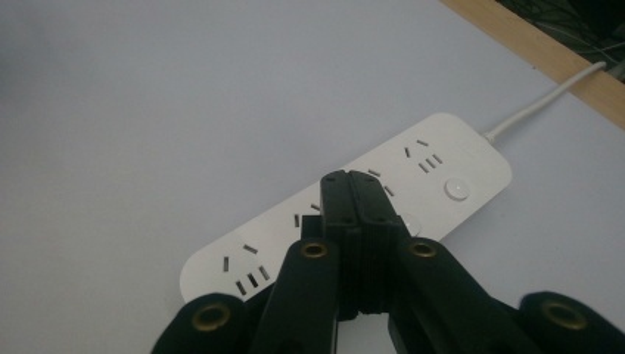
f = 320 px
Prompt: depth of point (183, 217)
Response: 0.202 meters

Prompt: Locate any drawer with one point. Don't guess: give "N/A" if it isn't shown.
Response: N/A

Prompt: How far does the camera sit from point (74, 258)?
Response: 0.184 meters

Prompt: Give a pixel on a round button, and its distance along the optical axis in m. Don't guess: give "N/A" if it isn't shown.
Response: (457, 189), 0.190 meters

